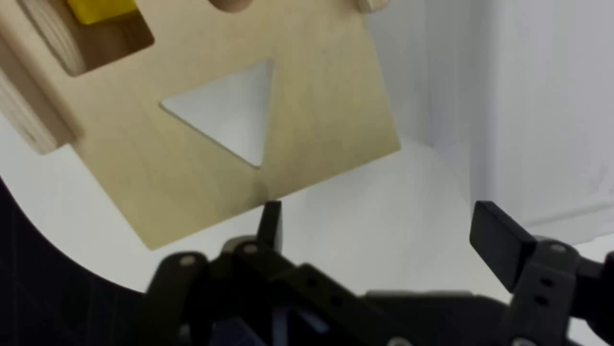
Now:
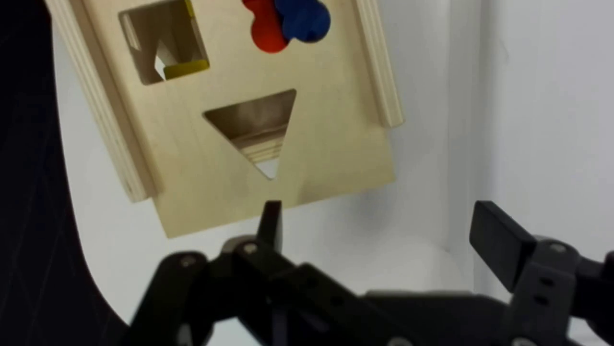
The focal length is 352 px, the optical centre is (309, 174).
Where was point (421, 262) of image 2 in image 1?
[405, 161]
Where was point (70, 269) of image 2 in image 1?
hidden
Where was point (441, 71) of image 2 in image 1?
out of view
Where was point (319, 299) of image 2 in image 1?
on the gripper
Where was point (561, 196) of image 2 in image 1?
[569, 58]
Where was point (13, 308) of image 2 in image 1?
out of view
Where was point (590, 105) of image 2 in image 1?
out of view
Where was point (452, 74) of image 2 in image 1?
out of view
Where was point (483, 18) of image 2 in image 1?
out of view
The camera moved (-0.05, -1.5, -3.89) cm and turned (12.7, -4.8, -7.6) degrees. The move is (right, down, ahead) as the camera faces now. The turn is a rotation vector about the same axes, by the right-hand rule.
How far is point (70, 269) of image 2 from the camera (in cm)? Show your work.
Same point in image 1: hidden, so can't triangulate
Depth by eye: about 115.4 cm
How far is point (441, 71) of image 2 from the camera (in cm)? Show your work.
Same point in image 1: out of view, so can't triangulate
Depth by eye: about 29.6 cm
